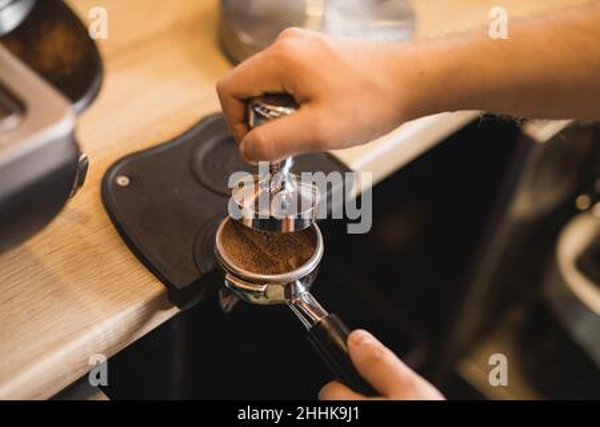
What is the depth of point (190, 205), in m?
0.617
